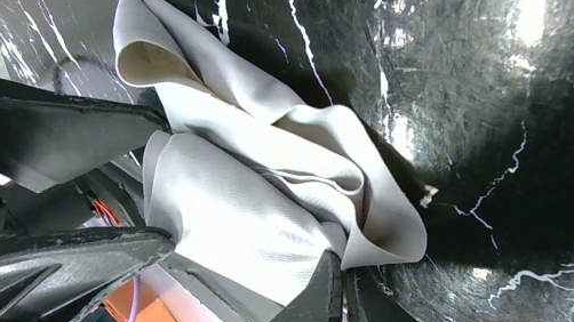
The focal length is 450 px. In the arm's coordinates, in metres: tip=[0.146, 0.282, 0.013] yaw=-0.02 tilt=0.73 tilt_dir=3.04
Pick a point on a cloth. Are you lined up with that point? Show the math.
Cloth: pixel (266, 180)
Where the gripper would land if lowered vertically: (354, 253)
Offset right in the picture ≈ -0.026 m
Offset up in the picture ≈ 0.025 m
Picture right, in the arm's axes = (cos(yaw), sin(yaw)) = (cos(-0.02), sin(-0.02)) = (1.000, -0.020)
Picture up, in the arm's axes = (-sin(yaw), cos(yaw)) = (0.020, 1.000)
Move = offset right × picture right + offset up × picture up = -0.026 × (1.000, -0.020) + 0.025 × (0.020, 1.000) = (-0.025, 0.026) m
Target = tip + move = (0.146, 0.282) + (-0.025, 0.026) = (0.121, 0.308) m
Distance to move = √((-0.025)² + 0.026²) = 0.036 m
Lined up (within 0.02 m)? 0.036 ≥ 0.02, so no
